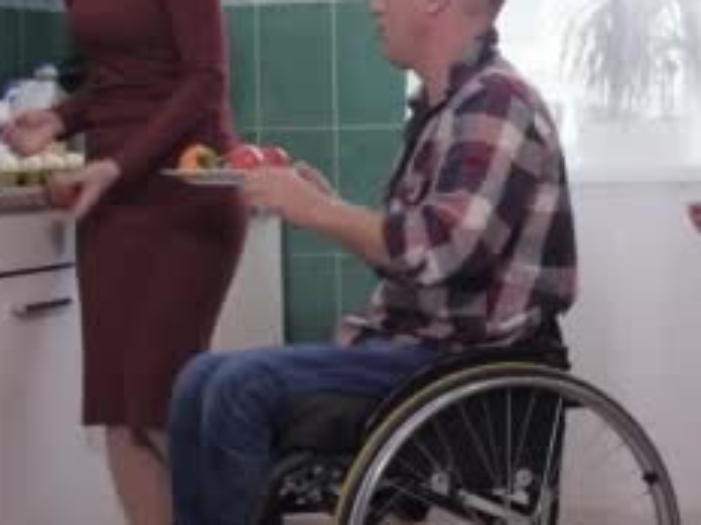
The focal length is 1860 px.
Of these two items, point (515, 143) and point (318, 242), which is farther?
point (318, 242)

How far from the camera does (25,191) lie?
3.23 metres

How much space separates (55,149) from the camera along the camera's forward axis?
3.55m

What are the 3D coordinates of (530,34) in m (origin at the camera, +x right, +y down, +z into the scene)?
(0.39, -0.49, 3.98)

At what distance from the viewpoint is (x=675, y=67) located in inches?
153

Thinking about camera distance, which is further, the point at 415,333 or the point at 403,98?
the point at 403,98

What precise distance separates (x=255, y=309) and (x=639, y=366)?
0.83 meters

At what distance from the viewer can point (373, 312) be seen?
2.63m

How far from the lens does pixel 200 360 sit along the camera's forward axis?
8.75 feet

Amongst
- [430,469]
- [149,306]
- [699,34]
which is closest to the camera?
[430,469]

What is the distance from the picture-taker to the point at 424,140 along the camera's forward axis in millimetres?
2547

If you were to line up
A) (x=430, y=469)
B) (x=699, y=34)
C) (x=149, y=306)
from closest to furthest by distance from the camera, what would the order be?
(x=430, y=469)
(x=149, y=306)
(x=699, y=34)

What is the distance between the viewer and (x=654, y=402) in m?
3.90

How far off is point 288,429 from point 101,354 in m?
0.65

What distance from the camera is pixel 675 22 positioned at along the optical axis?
387cm

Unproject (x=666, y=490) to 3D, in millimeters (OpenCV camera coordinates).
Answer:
(428, 309, 2521)

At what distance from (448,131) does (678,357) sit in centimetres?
155

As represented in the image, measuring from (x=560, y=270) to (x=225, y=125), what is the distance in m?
0.73

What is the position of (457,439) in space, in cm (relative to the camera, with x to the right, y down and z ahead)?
(14, 23, 243)

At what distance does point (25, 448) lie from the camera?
127 inches

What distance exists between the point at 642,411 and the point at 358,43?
1.03 m

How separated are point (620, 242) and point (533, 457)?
151 cm

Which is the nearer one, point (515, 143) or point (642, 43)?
point (515, 143)
